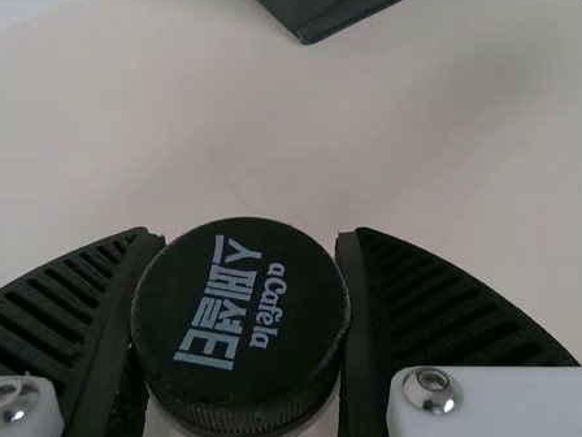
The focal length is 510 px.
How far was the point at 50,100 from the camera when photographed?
13.41 inches

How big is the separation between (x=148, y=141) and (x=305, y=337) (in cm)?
27.4

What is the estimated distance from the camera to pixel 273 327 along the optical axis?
9.1cm

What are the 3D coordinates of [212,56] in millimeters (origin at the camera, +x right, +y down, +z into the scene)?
(-60, -123, 381)

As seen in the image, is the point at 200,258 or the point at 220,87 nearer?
the point at 200,258

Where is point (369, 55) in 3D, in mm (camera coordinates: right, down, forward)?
(63, -132, 404)

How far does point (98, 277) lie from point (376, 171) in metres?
0.269

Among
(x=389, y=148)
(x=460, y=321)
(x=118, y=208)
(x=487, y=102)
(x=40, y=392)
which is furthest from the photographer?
(x=487, y=102)

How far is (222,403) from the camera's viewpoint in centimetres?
8.3

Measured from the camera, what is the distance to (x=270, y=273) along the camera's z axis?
0.098 metres

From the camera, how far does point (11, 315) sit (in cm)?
8.8

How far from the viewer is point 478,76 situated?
16.09 inches

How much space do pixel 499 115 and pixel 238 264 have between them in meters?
0.349

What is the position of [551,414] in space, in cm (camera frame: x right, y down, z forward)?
(3.3, 2.5, 6.6)

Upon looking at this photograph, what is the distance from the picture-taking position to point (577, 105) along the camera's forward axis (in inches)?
15.99

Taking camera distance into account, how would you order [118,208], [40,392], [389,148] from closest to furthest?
[40,392] → [118,208] → [389,148]

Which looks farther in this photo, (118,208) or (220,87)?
(220,87)

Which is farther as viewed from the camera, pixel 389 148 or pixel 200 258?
pixel 389 148

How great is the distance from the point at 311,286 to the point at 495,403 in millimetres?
39

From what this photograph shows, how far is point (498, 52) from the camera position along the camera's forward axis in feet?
1.398

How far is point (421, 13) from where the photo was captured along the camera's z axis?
1.438 feet

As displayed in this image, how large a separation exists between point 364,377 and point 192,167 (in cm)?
26.7

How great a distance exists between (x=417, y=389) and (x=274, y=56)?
1.163 ft
